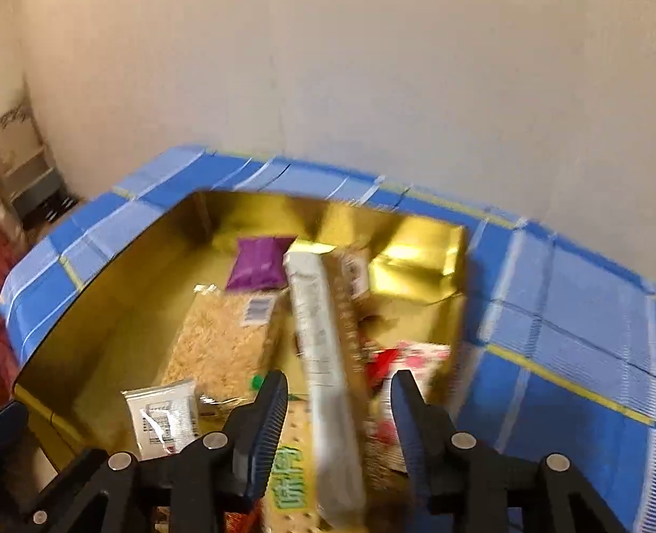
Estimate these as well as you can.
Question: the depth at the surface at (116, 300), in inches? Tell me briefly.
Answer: Its depth is about 10.2 in.

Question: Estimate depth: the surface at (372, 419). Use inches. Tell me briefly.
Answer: 6.1 in from the camera.

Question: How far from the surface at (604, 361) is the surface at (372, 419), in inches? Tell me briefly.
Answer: I'd say 7.9 in.

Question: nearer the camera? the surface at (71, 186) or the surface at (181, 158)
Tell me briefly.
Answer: The surface at (181, 158), by the look of it.

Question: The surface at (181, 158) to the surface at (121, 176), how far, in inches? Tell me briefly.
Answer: I'd say 24.0 in.

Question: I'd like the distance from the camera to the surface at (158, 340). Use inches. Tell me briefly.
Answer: The surface at (158, 340) sits about 9.7 in away.

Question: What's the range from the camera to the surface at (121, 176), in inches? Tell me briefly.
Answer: It's about 38.1 in away.

